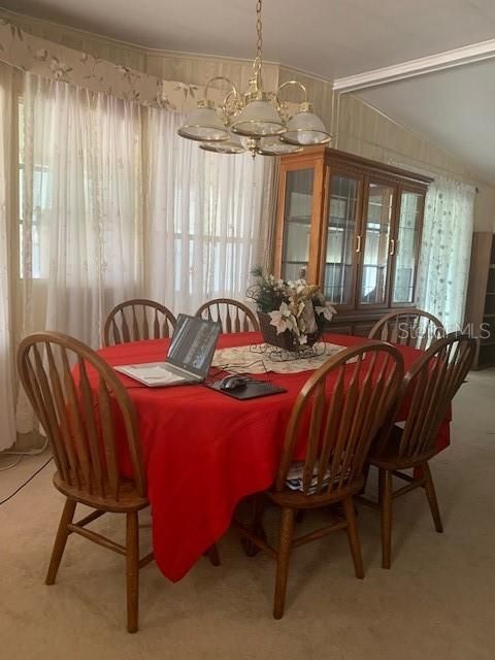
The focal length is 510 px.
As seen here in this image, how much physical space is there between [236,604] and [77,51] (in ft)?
9.18

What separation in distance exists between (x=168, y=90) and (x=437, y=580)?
115 inches

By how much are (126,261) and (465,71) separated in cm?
258

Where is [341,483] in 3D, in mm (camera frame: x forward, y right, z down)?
(1779, 328, 532)

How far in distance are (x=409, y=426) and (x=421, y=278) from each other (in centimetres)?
357

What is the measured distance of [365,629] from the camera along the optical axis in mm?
1684

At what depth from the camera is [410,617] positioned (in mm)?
1753

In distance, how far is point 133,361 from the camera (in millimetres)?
2096

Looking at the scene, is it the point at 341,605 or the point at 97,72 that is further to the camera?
the point at 97,72

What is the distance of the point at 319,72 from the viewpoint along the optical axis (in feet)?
11.8

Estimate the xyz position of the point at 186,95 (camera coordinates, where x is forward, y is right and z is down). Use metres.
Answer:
(3.13, -0.37, -1.43)

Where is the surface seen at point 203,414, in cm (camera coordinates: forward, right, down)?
(157, -13, 26)

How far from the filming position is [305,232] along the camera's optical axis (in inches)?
143

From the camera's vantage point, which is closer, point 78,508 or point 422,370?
point 422,370

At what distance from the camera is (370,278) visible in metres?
4.07

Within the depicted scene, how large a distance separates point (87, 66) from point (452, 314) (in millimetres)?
4501

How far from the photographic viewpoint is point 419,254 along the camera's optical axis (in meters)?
4.61

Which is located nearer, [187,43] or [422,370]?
[422,370]

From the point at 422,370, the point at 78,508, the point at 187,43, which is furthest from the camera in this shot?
the point at 187,43

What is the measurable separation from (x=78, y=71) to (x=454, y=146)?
3.75m

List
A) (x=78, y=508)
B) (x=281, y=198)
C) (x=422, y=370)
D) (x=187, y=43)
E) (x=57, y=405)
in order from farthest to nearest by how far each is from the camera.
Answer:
(x=281, y=198), (x=187, y=43), (x=78, y=508), (x=422, y=370), (x=57, y=405)

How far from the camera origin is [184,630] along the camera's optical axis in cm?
164

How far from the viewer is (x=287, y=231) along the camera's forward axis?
373 centimetres
